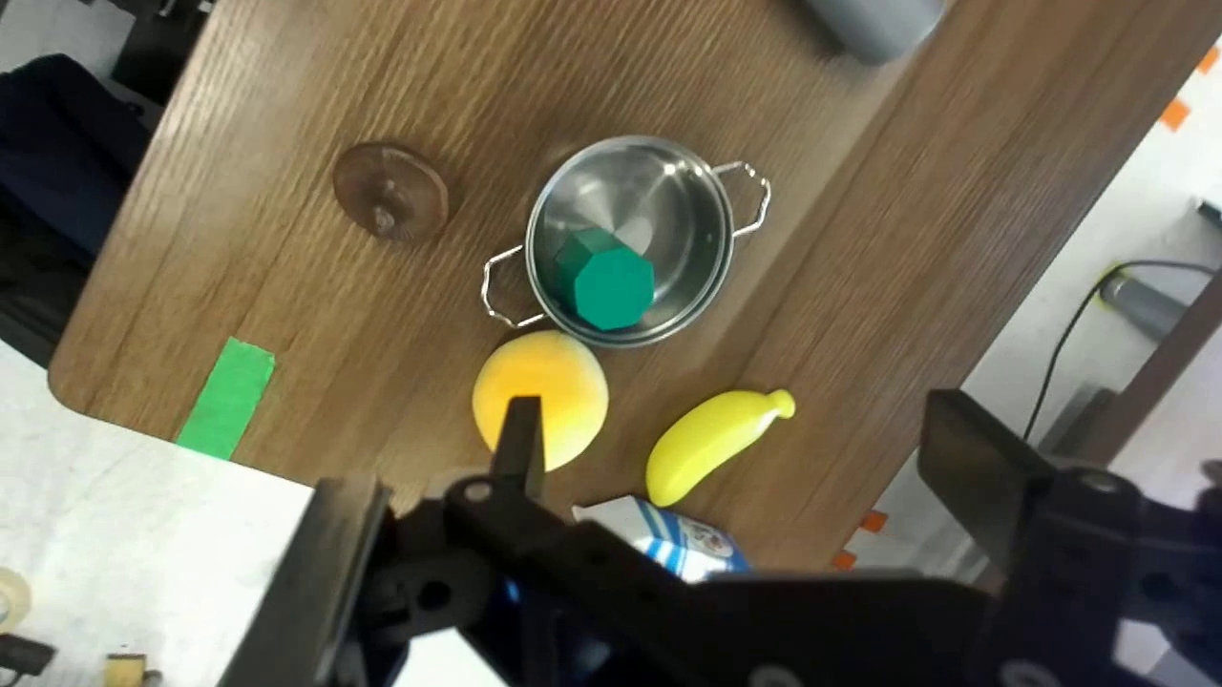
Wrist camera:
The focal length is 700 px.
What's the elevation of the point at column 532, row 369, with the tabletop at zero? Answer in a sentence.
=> It's 4.3 cm up.
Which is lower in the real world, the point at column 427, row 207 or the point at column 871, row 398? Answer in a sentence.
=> The point at column 871, row 398 is lower.
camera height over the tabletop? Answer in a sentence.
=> The camera is at 32.0 cm.
